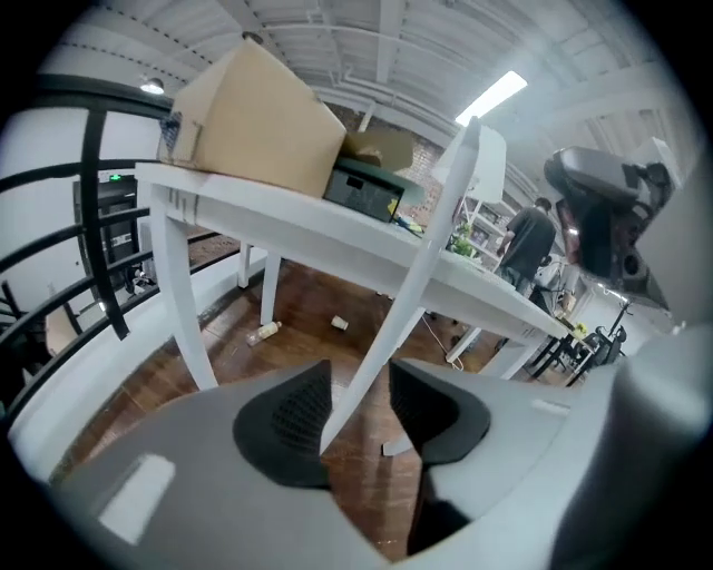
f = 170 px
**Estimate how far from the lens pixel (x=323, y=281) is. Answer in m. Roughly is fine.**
It's roughly 1.64 m from the lens.

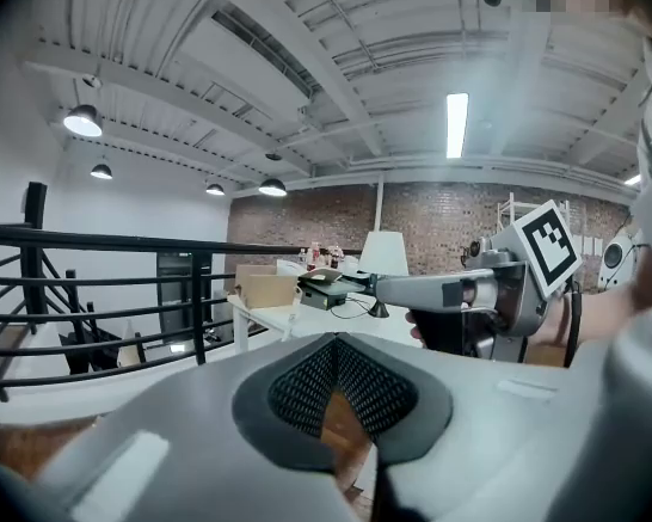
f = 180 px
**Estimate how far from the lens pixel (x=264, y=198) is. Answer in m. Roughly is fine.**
It's roughly 5.25 m from the lens.

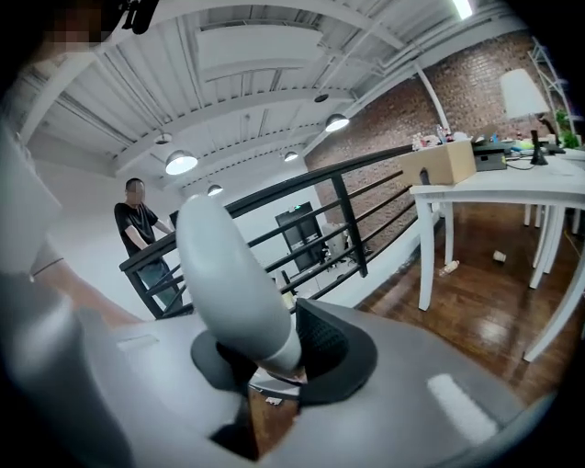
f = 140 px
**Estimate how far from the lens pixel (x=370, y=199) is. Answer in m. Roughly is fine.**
It's roughly 4.08 m from the lens.

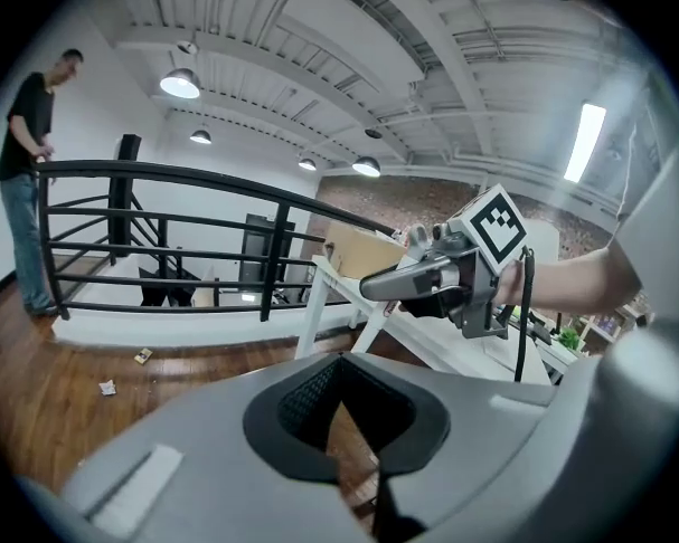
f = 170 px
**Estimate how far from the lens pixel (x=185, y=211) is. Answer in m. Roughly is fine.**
It's roughly 3.83 m from the lens.

